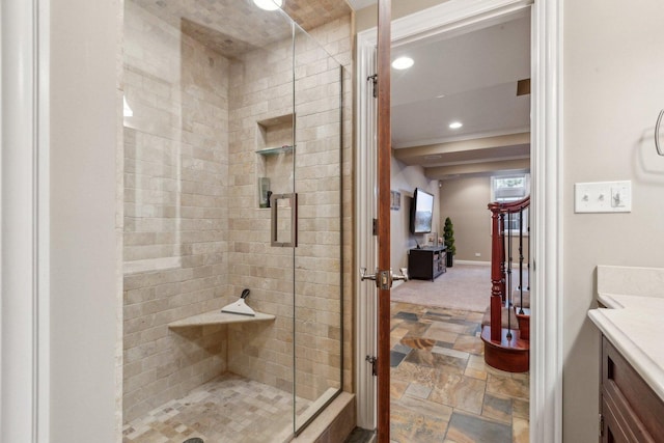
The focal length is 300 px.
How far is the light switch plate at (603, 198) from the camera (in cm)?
122.2
